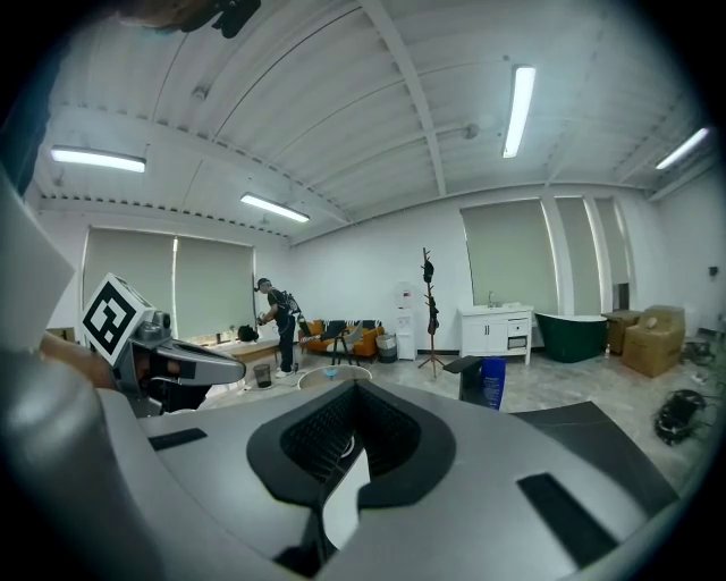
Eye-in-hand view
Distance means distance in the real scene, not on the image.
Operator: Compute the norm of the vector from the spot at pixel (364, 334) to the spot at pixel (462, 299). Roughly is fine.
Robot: 5 feet
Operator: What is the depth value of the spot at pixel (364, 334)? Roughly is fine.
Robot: 9 feet
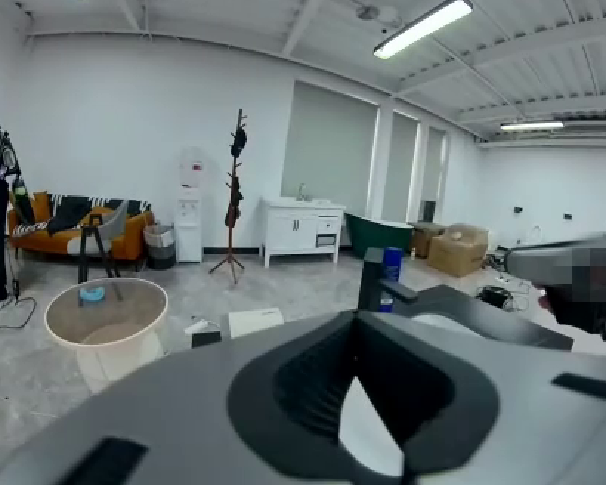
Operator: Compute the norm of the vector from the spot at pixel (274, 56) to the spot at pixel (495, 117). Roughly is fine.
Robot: 12 feet
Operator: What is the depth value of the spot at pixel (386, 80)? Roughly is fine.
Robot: 9 feet
